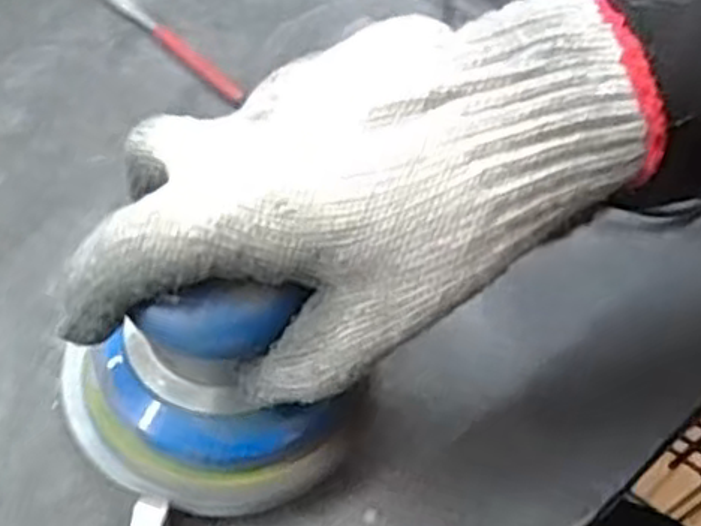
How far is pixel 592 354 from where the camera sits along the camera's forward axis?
0.429 m

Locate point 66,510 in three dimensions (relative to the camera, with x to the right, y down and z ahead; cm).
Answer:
(-10.9, 9.6, 35.0)

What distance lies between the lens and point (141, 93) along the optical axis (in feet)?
1.573

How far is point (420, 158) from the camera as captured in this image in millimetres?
276

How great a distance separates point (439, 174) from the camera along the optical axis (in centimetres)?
27.7

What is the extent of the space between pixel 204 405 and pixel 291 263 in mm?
78

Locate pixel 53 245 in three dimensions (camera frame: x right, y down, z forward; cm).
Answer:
(-13.5, -0.9, 41.7)

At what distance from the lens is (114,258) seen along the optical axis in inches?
11.03

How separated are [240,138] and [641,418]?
0.212 metres

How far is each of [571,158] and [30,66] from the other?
30.9 centimetres

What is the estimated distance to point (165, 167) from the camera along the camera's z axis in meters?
0.309

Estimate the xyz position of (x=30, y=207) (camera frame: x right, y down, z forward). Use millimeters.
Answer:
(-149, -27, 426)

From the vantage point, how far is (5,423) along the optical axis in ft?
1.206

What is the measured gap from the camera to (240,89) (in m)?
0.478

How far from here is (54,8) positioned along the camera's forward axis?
1.651ft

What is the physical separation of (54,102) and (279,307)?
0.750 feet
